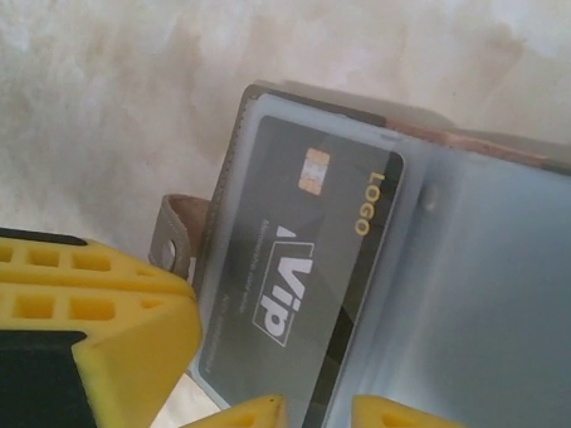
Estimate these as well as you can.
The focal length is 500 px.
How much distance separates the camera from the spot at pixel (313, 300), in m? Approximately 0.126 meters.
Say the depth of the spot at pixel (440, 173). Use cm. Maybe 10.8 centimeters.
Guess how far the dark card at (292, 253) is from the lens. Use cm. Somewhere near 13.2 centimeters.
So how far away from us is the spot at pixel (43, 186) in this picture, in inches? About 11.3 inches from the camera.
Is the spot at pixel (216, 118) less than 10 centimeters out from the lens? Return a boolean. False
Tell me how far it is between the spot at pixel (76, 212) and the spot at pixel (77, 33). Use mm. Looks like 94 millimeters.
